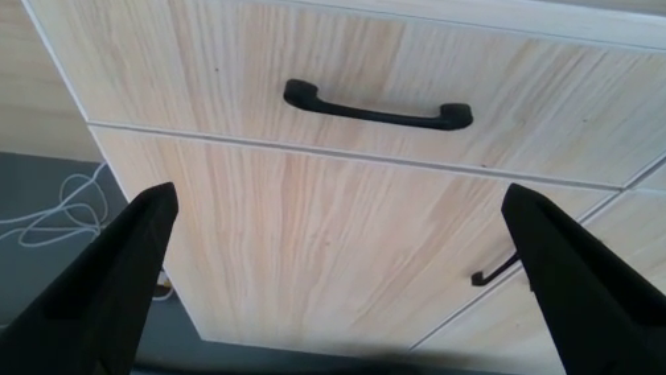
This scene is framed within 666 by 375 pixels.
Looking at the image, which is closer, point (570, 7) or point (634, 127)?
point (570, 7)

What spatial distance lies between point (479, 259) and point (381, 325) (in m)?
0.28

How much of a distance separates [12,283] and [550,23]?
3.648 ft

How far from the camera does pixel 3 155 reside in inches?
42.75

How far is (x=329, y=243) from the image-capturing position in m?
0.48

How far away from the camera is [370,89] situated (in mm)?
290

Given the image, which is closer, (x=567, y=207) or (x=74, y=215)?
(x=567, y=207)

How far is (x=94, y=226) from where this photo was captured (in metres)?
1.02

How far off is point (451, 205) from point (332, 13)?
0.22 metres

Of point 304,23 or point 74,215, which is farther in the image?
point 74,215

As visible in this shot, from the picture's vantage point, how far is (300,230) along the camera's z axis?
457mm

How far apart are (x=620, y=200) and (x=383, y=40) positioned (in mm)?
268

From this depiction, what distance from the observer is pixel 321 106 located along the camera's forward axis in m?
0.28

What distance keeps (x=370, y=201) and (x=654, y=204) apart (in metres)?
0.24

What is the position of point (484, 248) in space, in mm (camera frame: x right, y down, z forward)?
(161, 66, 473)

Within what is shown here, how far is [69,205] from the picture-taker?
103.7 cm

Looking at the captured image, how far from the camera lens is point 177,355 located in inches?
35.65

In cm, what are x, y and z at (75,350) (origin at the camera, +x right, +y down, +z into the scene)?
(-4.3, 2.7, 7.0)

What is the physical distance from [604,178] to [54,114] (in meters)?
1.06

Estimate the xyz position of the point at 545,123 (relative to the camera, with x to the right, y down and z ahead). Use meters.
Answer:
(0.145, -0.044, 0.311)

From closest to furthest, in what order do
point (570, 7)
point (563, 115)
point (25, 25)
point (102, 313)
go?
point (102, 313), point (570, 7), point (563, 115), point (25, 25)

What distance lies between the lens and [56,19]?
0.831 ft

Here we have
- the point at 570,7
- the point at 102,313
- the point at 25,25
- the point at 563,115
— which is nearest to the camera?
the point at 102,313
